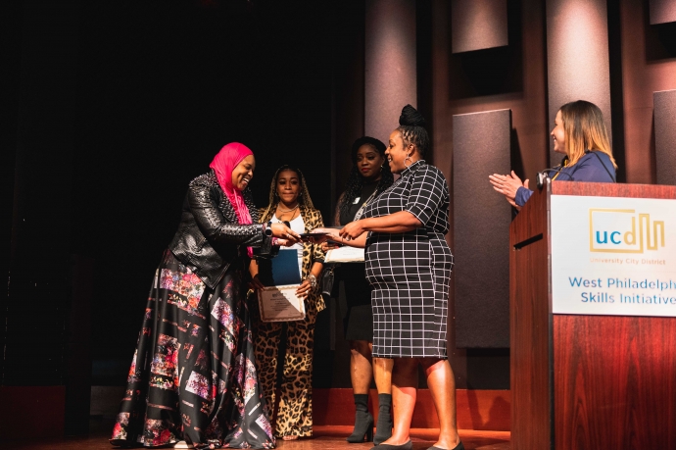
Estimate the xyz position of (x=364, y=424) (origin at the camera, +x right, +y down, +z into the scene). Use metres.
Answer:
(0.15, 1.13, 3.96)

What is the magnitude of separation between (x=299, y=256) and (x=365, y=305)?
598 mm

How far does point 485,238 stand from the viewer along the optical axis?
15.1ft

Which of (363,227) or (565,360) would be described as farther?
(363,227)

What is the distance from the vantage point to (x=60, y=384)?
4273 millimetres

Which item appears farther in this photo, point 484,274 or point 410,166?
point 484,274

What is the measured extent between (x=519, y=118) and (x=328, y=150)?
140 cm

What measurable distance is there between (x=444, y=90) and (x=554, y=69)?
0.82 meters

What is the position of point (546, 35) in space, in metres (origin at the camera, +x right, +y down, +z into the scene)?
(1.38, -1.26, 4.64)

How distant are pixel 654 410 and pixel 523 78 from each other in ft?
9.76

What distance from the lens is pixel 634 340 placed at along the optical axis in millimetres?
2254

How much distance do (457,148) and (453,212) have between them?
0.47 meters

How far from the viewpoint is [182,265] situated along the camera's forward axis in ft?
12.1

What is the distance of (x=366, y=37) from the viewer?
504 centimetres

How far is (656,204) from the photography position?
7.55 feet

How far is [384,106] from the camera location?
4895 mm

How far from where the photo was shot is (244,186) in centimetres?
394

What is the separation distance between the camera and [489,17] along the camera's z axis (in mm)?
4605

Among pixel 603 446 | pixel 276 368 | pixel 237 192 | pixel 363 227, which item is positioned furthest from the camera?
pixel 276 368

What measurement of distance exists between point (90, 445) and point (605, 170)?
2.92 metres

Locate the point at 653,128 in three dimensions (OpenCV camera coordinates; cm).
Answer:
(196, -60, 433)

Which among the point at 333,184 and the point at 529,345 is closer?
the point at 529,345

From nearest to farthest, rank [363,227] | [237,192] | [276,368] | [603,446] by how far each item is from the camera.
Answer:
[603,446]
[363,227]
[237,192]
[276,368]
